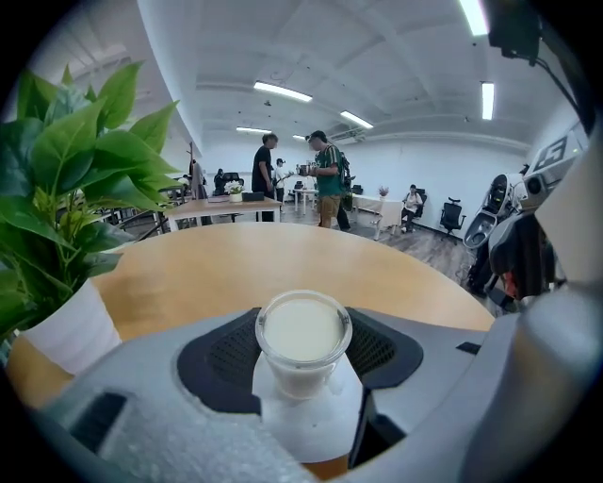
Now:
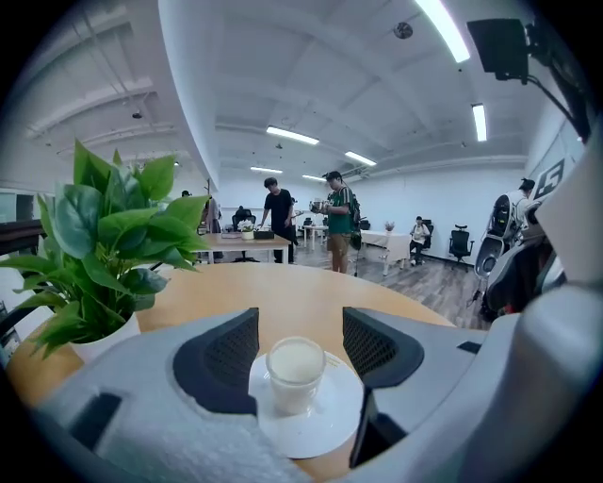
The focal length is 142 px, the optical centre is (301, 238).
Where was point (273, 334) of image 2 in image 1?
[266, 295]
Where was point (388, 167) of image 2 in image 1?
[385, 132]
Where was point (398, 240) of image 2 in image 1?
[390, 206]
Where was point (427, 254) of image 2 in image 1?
[418, 223]
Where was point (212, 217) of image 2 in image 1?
[197, 182]
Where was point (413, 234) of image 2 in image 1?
[405, 202]
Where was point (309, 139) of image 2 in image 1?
[301, 95]
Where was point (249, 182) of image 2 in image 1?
[235, 145]
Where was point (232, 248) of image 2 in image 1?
[219, 211]
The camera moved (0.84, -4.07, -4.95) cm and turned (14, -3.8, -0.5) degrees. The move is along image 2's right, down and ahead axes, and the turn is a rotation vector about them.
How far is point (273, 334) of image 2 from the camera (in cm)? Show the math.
Match in image 1: (266, 295)
Lens distortion: too large to triangulate
Depth by eye ≈ 23.8 cm
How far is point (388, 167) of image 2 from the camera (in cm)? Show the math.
Match in image 1: (385, 132)
Lens distortion: too large to triangulate
Depth by eye ≈ 419.3 cm
